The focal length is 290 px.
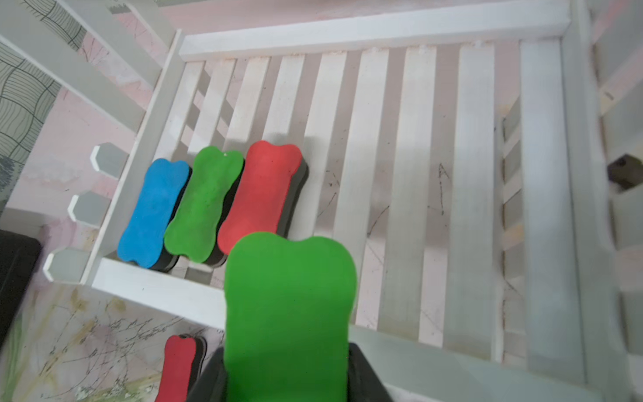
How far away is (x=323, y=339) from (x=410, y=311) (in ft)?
0.295

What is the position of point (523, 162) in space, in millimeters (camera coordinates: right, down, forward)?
(105, -19, 171)

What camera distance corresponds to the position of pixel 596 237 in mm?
141

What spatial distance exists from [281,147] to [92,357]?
35.4 centimetres

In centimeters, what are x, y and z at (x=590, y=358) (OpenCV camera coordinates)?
(10.6, 5.9, 13.6)

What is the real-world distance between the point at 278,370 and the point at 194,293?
0.372 ft

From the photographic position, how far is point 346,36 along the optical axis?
0.209 metres

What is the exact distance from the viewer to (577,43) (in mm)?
171

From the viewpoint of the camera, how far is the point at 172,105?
0.778ft

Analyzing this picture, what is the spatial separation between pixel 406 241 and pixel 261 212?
0.082m

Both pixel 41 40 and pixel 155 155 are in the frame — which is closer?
pixel 41 40

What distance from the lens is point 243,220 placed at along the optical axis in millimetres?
168

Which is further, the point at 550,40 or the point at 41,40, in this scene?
the point at 550,40

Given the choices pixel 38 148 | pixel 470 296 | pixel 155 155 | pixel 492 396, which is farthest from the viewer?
pixel 38 148

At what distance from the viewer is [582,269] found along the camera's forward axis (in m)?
0.146

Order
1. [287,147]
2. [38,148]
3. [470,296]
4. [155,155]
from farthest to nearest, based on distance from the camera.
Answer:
1. [38,148]
2. [155,155]
3. [287,147]
4. [470,296]

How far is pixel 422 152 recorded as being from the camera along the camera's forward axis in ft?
0.596

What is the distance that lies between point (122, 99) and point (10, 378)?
1.328 feet

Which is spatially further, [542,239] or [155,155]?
[155,155]

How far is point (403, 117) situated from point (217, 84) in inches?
5.89

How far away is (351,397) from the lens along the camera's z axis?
0.274ft

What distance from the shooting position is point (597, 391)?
0.130m

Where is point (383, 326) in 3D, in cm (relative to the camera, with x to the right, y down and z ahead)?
(3.0, 5.9, 15.6)
